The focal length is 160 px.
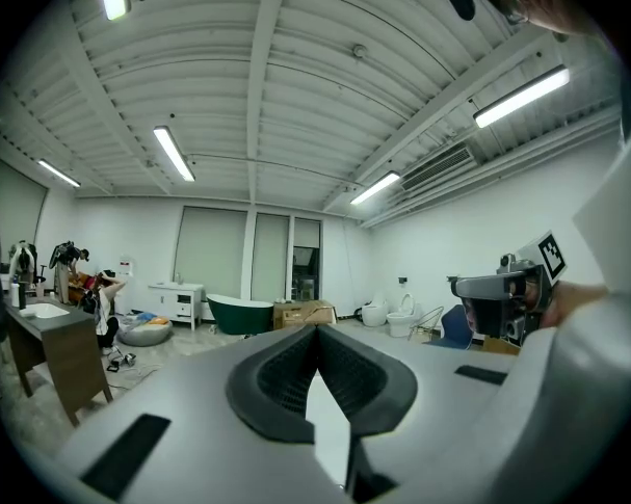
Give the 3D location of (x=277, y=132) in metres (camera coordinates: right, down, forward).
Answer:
(-0.499, -1.544, 1.695)

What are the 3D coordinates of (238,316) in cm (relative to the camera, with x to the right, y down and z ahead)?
(-134.6, 113.6, 248.5)

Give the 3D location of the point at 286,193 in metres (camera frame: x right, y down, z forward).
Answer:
(-0.654, -1.306, 3.347)

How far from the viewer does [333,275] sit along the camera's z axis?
398.3cm

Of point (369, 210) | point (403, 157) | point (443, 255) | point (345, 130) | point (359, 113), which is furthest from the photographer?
point (369, 210)

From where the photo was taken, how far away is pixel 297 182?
290.6 cm

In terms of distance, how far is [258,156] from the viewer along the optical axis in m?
2.140

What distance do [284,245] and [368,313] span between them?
2.537 metres

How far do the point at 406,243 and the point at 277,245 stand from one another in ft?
9.987

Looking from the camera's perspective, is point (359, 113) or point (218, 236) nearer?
point (359, 113)

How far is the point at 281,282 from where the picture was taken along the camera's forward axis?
357.3 cm

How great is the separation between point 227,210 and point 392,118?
3.533 meters

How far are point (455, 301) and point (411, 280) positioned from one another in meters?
1.083

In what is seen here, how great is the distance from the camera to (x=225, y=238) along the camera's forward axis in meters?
3.188

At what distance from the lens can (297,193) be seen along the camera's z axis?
11.055 ft

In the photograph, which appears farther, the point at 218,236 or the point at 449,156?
the point at 218,236

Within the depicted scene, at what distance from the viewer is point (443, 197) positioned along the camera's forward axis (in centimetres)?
239.3

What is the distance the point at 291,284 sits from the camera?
11.932 ft

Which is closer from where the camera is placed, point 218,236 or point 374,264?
point 218,236

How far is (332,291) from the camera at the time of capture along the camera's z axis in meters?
3.925

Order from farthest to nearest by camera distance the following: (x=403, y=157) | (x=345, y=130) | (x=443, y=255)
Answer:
(x=443, y=255) > (x=403, y=157) > (x=345, y=130)

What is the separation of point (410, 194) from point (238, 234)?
3693 mm

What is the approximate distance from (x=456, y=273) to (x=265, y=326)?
3.621 metres
